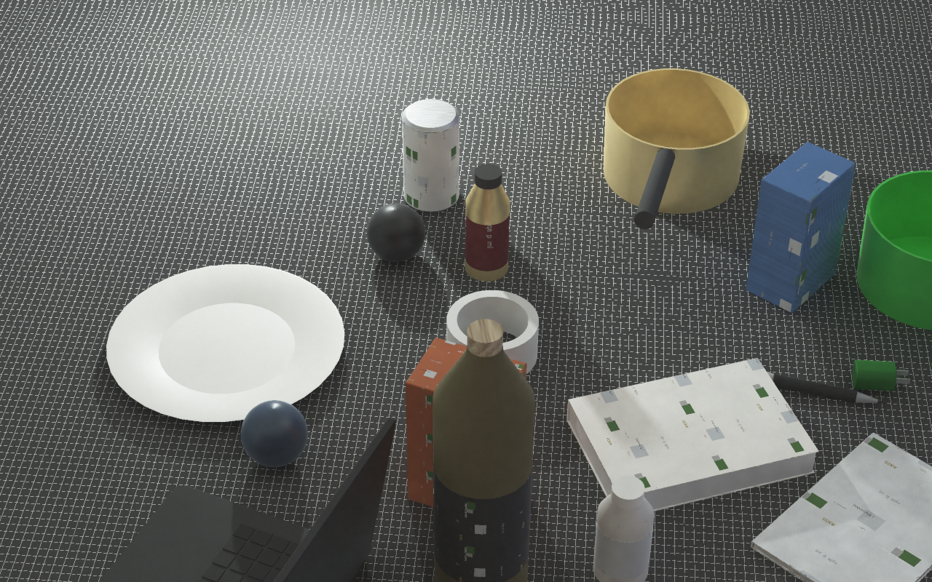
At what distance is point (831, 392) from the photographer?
1.86 metres

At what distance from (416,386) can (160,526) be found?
0.947ft

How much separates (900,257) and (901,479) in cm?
26.9

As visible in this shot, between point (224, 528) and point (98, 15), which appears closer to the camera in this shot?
point (224, 528)

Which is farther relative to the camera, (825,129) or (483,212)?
(825,129)

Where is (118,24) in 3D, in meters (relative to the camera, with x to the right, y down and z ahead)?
(-0.473, -0.363, 2.421)

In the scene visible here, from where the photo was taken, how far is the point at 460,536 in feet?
5.19

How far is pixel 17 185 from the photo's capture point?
214.1 cm

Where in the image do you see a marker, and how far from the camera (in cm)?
(821, 389), 186.0 cm

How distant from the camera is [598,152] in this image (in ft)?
7.22

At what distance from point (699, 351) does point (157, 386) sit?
1.897ft

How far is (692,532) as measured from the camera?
5.648 ft

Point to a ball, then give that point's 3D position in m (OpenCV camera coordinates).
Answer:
(274,433), at (-0.188, 0.140, 1.741)

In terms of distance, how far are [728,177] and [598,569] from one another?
61.7 cm

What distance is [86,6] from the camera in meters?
2.46

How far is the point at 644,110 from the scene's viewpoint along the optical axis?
2.20 m

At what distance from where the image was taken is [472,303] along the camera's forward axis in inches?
75.30

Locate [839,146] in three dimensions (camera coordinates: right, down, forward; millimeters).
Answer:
(464, -180, 2213)

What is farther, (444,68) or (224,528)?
(444,68)
